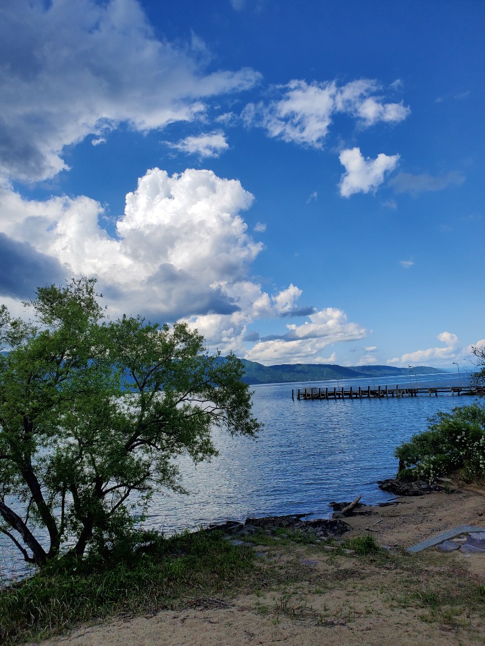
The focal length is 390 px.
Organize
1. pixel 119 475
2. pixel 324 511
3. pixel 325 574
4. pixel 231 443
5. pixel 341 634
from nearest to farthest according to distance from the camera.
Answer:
1. pixel 341 634
2. pixel 325 574
3. pixel 119 475
4. pixel 324 511
5. pixel 231 443

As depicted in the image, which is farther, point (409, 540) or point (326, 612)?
point (409, 540)

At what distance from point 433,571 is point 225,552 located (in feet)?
22.1

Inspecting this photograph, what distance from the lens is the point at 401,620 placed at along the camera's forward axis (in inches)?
317

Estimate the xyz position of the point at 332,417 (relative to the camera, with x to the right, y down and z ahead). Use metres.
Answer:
(15.61, 16.45, 67.81)

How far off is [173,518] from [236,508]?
3.64 m

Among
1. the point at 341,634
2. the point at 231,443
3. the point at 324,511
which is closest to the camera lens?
the point at 341,634

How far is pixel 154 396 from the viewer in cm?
1469

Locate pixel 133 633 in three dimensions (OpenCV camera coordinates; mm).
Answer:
(-2399, 6813, 8578)

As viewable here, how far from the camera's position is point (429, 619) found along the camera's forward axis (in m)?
7.95

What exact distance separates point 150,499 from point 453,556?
1034 cm

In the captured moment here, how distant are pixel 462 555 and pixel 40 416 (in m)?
13.2

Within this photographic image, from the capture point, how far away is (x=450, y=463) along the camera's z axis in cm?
2245

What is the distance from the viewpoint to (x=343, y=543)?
1385 centimetres

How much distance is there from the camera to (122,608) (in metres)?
9.88

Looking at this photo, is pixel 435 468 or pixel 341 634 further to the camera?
pixel 435 468

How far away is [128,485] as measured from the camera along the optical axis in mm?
13797

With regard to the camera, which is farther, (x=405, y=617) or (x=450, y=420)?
(x=450, y=420)

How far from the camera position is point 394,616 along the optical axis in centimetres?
823

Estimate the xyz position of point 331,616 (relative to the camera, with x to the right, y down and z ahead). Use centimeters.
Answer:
(193, 635, 846)

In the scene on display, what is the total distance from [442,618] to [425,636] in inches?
31.4

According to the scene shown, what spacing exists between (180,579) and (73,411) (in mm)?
5929

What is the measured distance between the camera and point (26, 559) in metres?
13.3
